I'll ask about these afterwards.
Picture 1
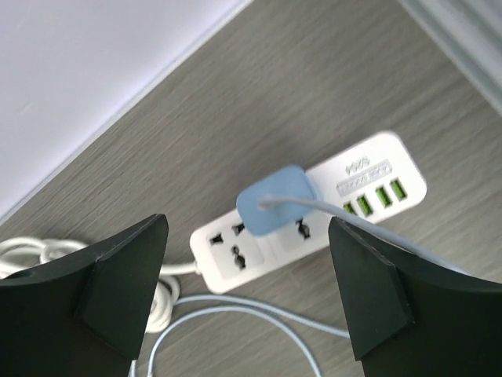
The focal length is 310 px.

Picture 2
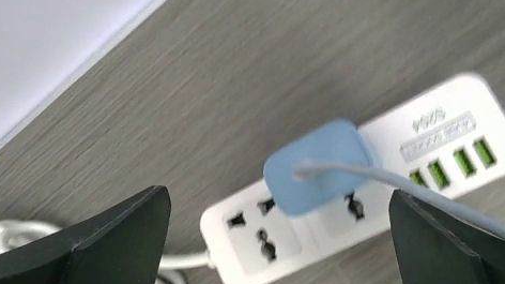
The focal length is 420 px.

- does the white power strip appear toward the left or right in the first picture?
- Right
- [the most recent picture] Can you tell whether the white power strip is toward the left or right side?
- Right
